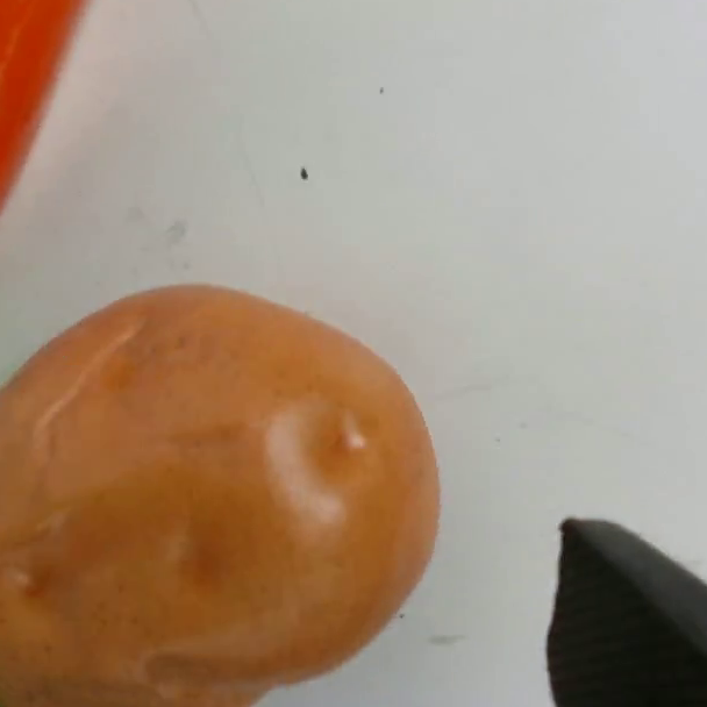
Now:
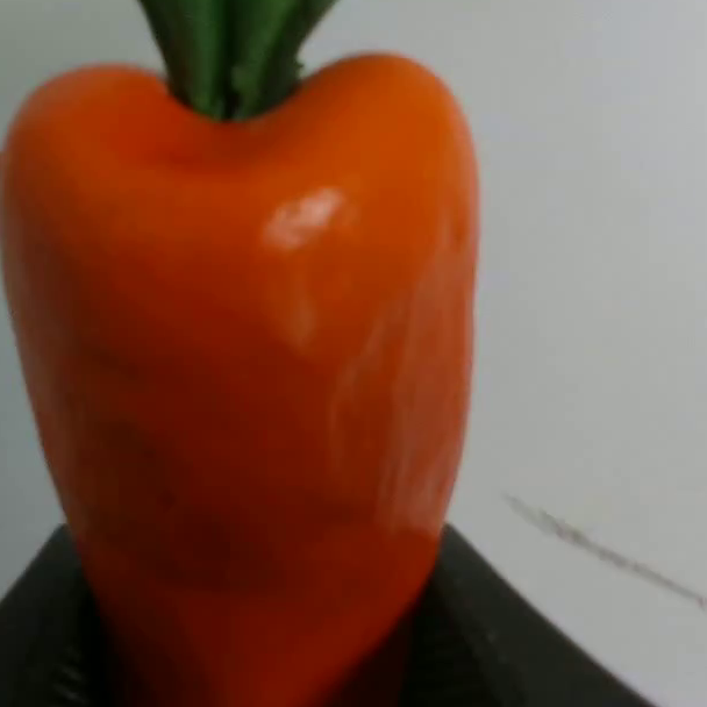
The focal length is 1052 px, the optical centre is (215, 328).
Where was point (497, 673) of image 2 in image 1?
on the gripper
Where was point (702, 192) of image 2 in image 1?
out of view
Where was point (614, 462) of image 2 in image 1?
out of view
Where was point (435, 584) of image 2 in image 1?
on the gripper
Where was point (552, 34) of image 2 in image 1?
out of view
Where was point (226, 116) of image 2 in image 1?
out of view
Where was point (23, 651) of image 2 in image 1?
on the gripper
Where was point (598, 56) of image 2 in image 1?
out of view
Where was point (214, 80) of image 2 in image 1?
moved
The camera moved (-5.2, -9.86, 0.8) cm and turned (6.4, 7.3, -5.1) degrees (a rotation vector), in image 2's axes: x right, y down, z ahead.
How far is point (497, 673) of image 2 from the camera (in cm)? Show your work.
Match in image 1: it moves with the camera, so can't triangulate
Estimated depth ≈ 8.3 cm
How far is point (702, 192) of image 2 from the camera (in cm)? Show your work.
Match in image 1: out of view, so can't triangulate
Estimated depth ≈ 15.4 cm
